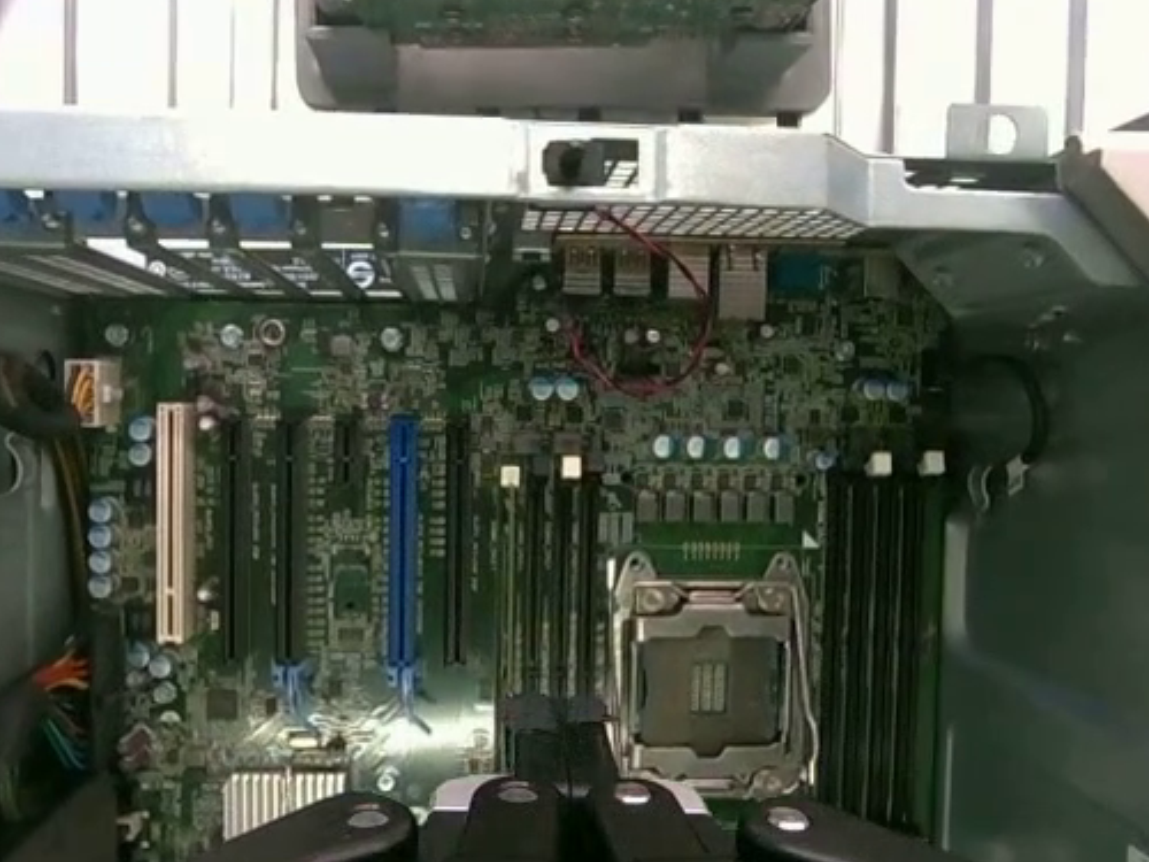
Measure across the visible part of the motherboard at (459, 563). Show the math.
True size ≈ 27.6 cm
Opposite edges: (93, 588), (827, 539)
Apparent size = √((827 − 93)² + (588 − 539)²) = 736 px
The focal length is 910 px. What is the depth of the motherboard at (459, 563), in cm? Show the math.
Distance from the camera = focal length × true size / apparent size = 910 × 27.6 / 736 = 34.1 cm
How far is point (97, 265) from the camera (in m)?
0.26
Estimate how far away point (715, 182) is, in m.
0.19
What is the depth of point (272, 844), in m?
0.09
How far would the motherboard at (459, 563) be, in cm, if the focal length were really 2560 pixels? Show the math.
Distance from the camera = focal length × true size / apparent size = 2560 × 27.6 / 736 = 96.0 cm
